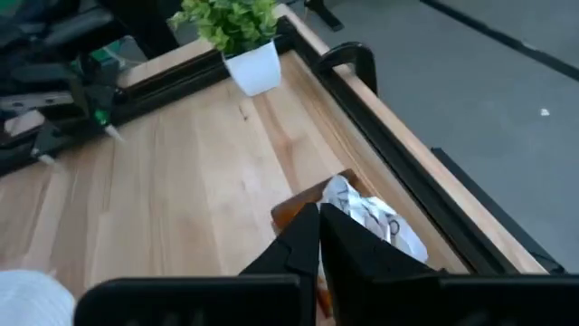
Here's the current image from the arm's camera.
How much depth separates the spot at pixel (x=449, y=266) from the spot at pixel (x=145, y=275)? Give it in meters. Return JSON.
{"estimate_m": 0.060}
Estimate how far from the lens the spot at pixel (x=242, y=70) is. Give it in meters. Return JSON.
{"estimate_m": 0.376}
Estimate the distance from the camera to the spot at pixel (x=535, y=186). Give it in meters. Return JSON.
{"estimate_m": 1.068}
